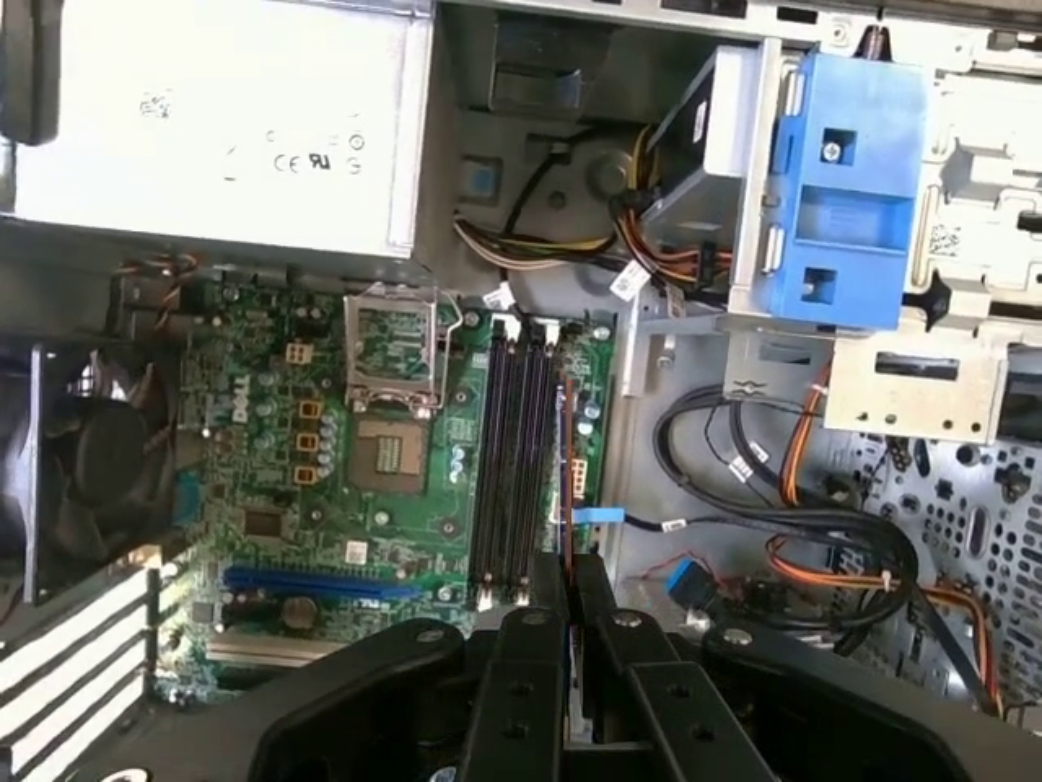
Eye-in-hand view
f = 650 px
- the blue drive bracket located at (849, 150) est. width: 4 centimeters
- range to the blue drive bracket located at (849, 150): 20 centimeters
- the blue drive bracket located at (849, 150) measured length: 8 centimeters
